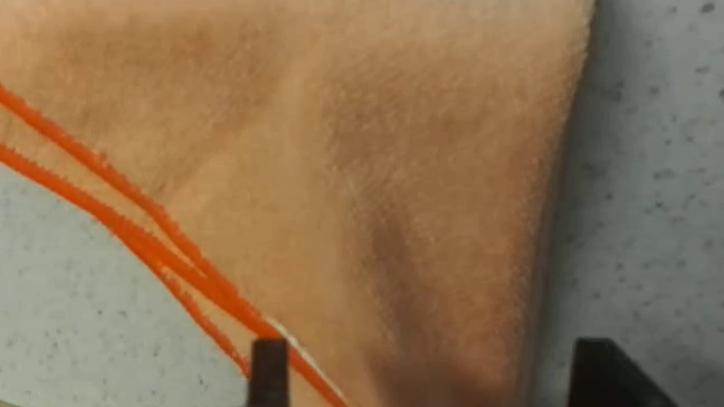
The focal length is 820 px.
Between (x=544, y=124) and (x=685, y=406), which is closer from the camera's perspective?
(x=544, y=124)

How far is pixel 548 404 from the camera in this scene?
0.224 m

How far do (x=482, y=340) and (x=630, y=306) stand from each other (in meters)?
0.037

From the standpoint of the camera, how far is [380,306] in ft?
0.676

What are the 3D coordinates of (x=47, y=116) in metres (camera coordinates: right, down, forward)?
(-0.083, -0.023, 0.212)

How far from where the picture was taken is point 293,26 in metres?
0.189

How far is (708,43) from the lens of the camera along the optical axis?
18.4 centimetres

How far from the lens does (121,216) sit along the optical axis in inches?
8.88

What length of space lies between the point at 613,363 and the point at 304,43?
9.6 cm

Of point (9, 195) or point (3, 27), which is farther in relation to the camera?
point (9, 195)

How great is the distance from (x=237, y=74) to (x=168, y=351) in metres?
0.101

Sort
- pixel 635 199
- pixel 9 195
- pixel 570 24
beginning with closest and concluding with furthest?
pixel 570 24 → pixel 635 199 → pixel 9 195

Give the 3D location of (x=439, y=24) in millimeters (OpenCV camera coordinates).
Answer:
(16, -38, 182)

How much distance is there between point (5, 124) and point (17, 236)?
0.051 m

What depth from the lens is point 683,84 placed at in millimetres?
188

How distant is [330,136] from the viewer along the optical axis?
19.3cm

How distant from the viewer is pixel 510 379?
8.28 inches

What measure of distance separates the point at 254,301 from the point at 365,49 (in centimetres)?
7.7

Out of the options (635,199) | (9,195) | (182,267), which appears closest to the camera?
(635,199)

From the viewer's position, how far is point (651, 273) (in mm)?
204

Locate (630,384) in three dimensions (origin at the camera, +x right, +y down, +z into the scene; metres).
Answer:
(0.046, 0.031, 0.145)

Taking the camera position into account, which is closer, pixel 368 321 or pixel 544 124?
pixel 544 124

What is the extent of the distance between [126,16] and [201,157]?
3.9 cm
